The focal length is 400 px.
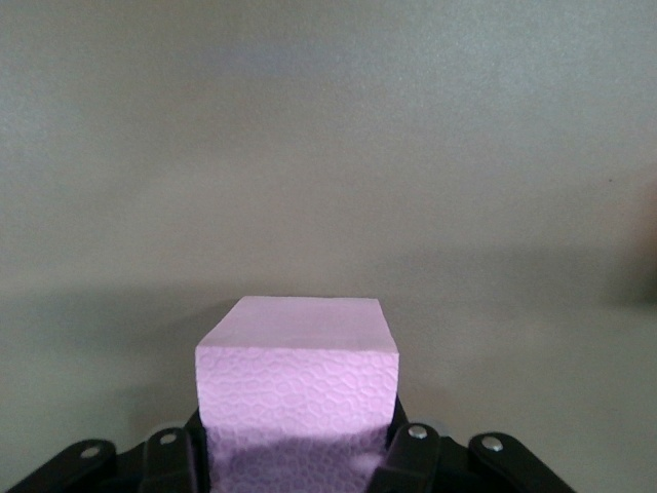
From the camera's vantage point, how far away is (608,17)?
180 millimetres

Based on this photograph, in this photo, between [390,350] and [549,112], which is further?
[549,112]

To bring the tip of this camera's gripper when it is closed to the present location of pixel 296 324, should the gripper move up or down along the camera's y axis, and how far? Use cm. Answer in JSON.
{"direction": "up", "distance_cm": 3.2}

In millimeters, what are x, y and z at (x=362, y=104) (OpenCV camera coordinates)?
(15, -66, 183)

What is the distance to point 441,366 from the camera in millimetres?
207

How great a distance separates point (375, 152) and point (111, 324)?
15.3 centimetres

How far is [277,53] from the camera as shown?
6.86 inches

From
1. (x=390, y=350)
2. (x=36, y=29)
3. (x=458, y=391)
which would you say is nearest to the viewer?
(x=390, y=350)

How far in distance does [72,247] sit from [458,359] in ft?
0.653

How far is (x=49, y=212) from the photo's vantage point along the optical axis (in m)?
0.183

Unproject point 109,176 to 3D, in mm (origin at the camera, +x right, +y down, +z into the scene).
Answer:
(-102, -33, 181)

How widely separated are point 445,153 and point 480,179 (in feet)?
0.071

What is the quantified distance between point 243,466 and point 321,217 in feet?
0.360

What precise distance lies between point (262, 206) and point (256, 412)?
99 millimetres

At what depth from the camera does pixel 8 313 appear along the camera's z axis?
0.625ft

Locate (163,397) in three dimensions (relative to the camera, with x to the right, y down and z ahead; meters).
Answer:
(-0.085, 0.076, 0.201)

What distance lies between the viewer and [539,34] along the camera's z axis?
0.592ft

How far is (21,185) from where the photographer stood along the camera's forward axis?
0.597ft

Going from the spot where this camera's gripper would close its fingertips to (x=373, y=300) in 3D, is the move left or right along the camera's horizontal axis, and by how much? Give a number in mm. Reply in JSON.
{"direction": "right", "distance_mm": 31}

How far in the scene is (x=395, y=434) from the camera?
0.116 m

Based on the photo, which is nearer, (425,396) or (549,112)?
(549,112)

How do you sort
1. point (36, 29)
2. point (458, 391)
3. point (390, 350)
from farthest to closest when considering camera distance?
point (458, 391)
point (36, 29)
point (390, 350)

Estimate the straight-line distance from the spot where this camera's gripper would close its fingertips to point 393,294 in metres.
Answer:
0.066

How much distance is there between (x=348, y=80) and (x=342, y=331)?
11.1 centimetres

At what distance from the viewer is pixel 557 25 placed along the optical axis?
0.590 ft

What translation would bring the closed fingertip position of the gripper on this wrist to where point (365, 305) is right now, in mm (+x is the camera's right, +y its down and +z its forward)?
(26, -34, 14)
